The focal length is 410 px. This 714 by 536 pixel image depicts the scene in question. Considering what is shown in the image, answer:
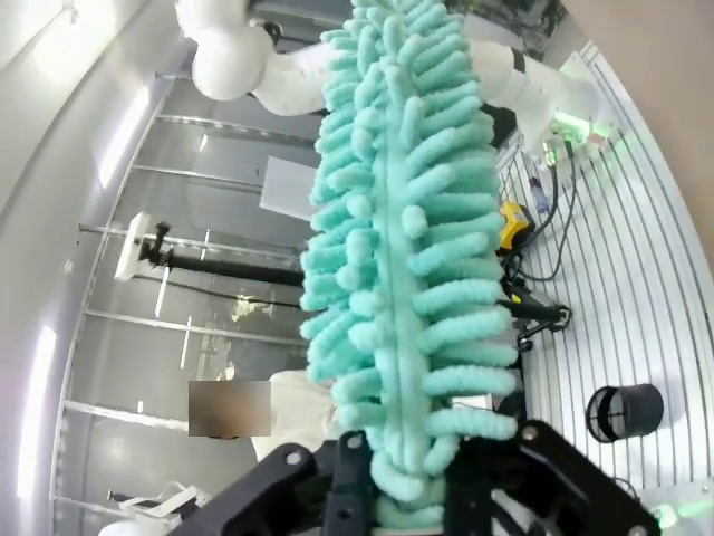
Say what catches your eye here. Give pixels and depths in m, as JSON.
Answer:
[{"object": "duster", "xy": [402, 279], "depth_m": 0.103}]

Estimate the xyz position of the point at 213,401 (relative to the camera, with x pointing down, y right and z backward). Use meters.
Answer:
(0.390, -0.441, -1.226)

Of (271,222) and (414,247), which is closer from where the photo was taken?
(414,247)

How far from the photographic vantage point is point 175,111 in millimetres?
2907

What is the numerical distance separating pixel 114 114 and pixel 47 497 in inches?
99.43

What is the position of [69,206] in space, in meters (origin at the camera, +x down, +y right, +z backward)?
(-0.472, -1.779, -2.124)

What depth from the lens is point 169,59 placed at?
2808mm

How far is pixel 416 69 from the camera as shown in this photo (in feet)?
0.387

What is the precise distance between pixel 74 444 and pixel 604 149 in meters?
2.683

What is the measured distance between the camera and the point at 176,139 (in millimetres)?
2842

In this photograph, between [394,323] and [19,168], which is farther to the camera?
[19,168]

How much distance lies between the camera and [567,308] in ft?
2.061

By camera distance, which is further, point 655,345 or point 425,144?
point 655,345

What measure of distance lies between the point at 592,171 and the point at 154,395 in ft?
7.602

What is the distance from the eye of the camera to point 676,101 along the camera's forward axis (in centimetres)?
30.8

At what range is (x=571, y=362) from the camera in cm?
59.1

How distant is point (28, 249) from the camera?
5.887ft

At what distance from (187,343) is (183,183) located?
3.956 ft
